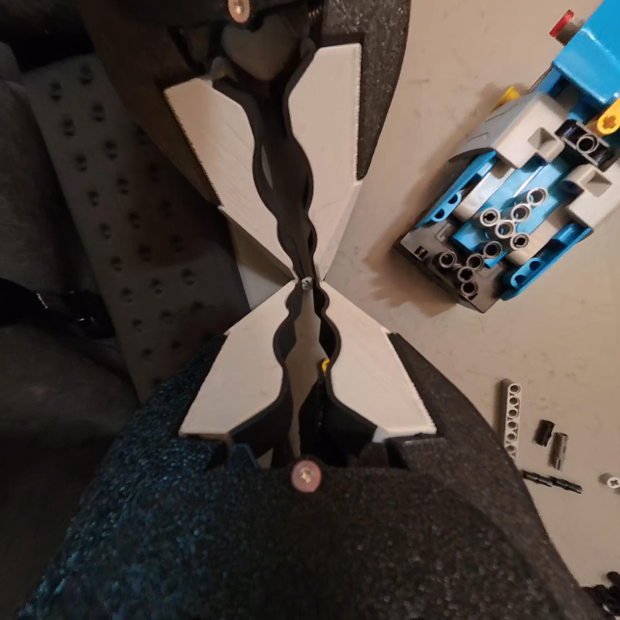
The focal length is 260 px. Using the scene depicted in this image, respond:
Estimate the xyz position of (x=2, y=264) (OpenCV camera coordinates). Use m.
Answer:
(-0.151, -0.022, 0.127)

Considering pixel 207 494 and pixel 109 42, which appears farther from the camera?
pixel 109 42

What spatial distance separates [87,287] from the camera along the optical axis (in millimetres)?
174

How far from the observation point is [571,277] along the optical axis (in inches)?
5.94

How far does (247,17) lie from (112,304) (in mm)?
175

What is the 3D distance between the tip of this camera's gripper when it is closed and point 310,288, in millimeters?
9

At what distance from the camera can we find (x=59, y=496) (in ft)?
0.446

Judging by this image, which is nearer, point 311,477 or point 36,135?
point 311,477

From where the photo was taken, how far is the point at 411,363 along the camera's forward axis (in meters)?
0.082

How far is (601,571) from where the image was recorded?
17.5 cm

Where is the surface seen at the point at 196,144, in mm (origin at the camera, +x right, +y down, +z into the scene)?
(-42, -61, 96)

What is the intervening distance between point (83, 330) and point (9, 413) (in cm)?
5.3

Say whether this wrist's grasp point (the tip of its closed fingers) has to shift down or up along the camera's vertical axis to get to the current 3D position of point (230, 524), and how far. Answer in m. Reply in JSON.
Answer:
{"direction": "down", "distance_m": 0.052}

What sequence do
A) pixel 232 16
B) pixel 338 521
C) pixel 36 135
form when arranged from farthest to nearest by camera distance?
pixel 36 135 > pixel 232 16 > pixel 338 521

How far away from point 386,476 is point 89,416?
0.187 meters

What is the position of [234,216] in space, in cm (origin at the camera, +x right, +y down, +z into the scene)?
(-3.4, -4.2, 11.6)

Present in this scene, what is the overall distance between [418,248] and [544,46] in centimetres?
12.6

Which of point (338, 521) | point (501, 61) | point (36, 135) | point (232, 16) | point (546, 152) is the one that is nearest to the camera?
point (338, 521)

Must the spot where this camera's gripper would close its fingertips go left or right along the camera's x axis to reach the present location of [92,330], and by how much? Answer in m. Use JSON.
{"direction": "left", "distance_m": 0.137}

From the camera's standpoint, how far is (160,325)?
0.571ft

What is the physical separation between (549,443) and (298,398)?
0.540 ft

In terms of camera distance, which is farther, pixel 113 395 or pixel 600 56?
pixel 113 395

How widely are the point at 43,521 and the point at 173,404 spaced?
132 mm

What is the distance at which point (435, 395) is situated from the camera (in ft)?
0.238

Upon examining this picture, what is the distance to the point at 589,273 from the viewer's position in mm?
149

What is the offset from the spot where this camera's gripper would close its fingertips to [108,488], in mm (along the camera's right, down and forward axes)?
(-40, 52, -99)

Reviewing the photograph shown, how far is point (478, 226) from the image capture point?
0.380 feet
